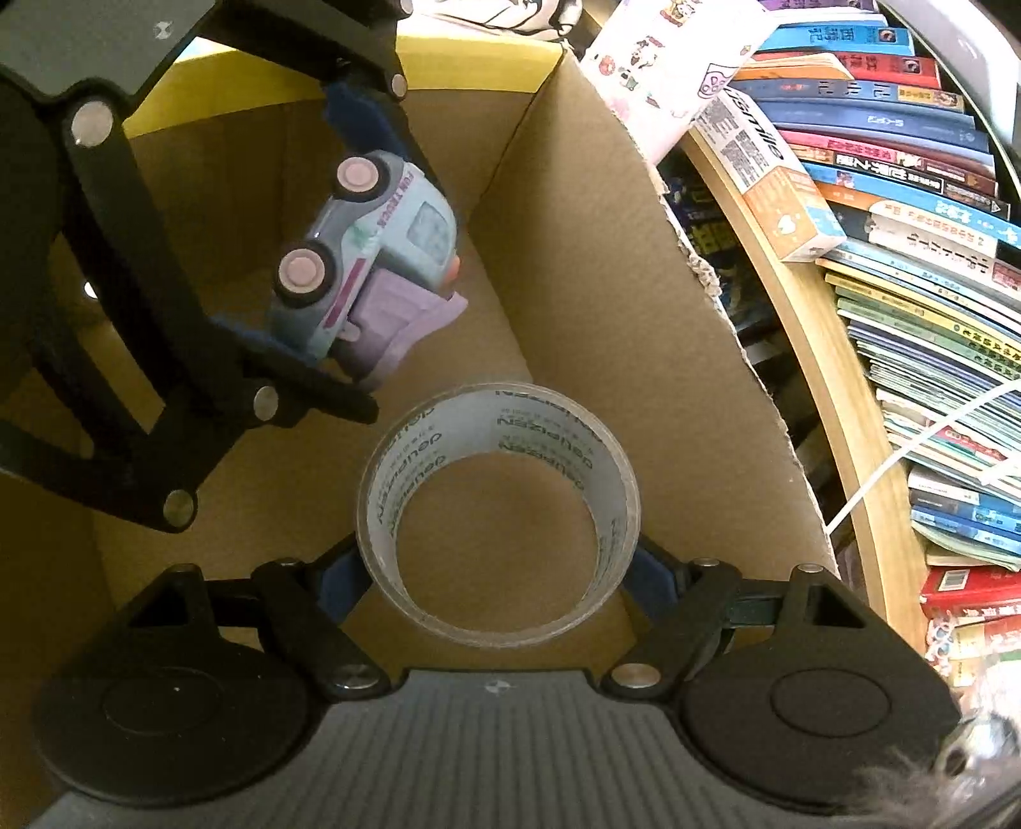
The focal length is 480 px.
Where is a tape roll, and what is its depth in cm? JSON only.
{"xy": [519, 418], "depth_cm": 14.0}
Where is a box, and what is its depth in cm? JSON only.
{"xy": [796, 217], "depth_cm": 24.8}
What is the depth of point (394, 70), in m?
0.095
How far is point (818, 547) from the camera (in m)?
0.109
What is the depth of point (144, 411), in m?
0.159
